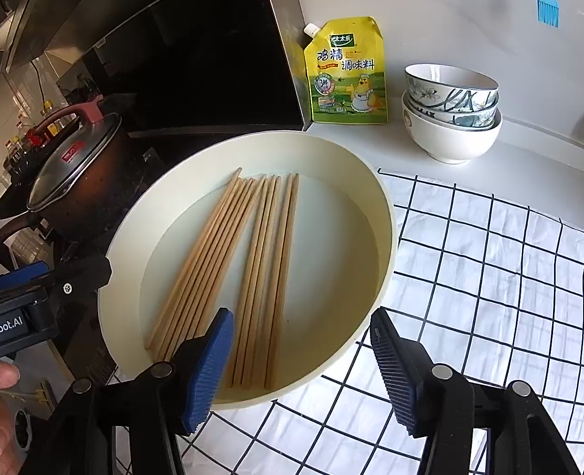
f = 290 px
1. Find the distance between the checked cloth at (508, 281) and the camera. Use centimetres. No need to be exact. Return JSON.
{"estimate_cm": 22}
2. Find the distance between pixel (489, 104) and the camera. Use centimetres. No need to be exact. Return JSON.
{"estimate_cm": 23}
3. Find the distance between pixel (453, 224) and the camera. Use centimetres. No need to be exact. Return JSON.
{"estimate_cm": 27}
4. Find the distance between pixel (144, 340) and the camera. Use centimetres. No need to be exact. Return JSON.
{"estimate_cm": 25}
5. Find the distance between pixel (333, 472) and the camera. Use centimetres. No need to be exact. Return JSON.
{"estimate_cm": 17}
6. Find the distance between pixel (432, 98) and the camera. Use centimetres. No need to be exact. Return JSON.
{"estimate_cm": 25}
